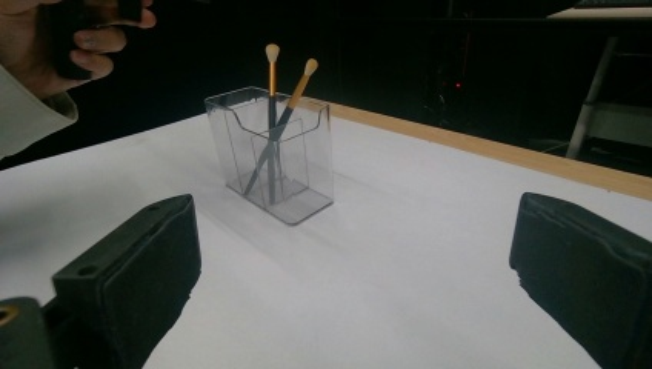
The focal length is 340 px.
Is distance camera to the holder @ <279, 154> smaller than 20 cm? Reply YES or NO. NO
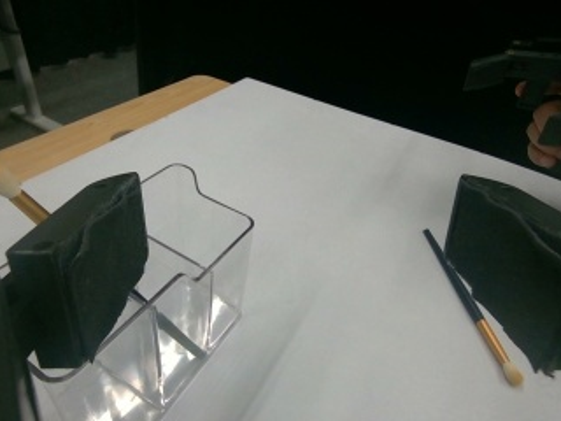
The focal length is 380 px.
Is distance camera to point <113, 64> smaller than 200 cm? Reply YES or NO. NO
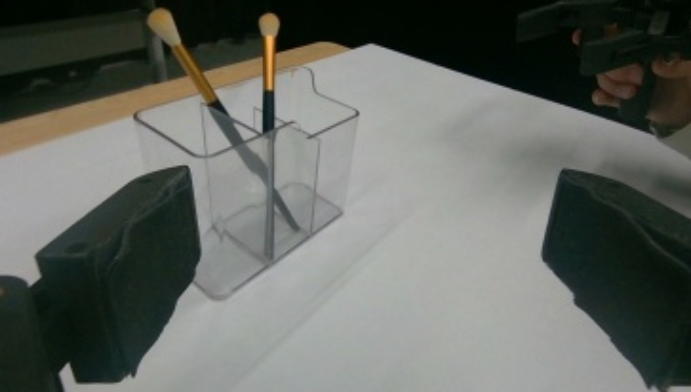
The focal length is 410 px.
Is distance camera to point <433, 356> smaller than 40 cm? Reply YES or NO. YES
